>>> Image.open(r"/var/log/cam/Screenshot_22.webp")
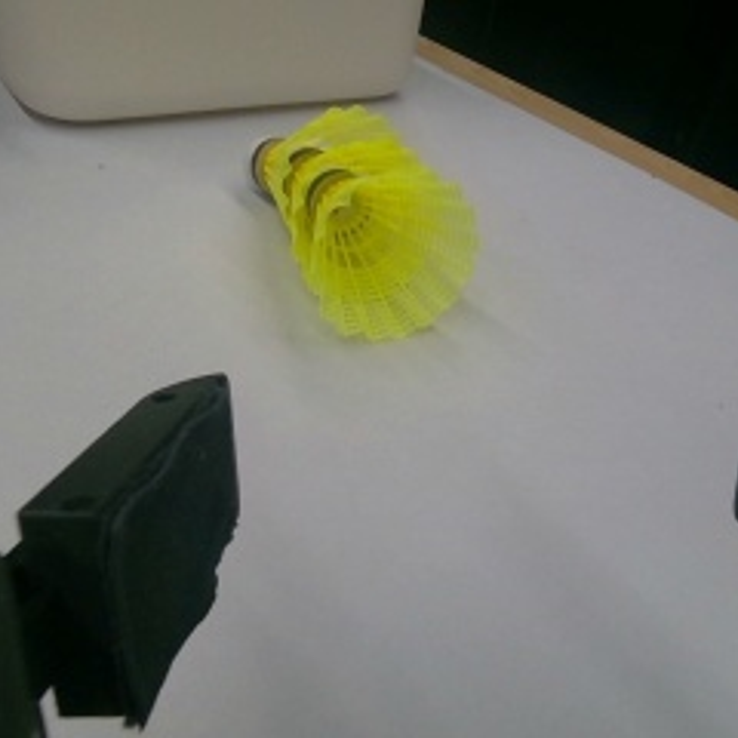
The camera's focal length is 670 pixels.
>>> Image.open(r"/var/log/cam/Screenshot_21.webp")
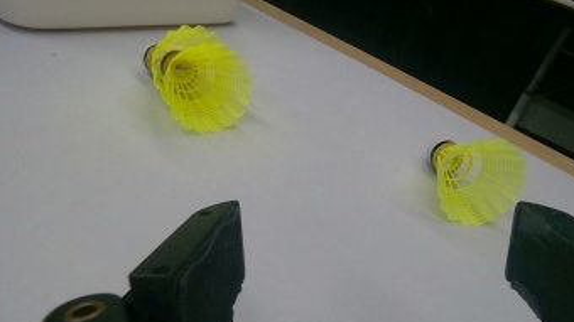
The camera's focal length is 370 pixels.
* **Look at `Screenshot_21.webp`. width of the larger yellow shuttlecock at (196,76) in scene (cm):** 6.3
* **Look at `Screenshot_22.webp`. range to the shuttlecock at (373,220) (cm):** 25.3
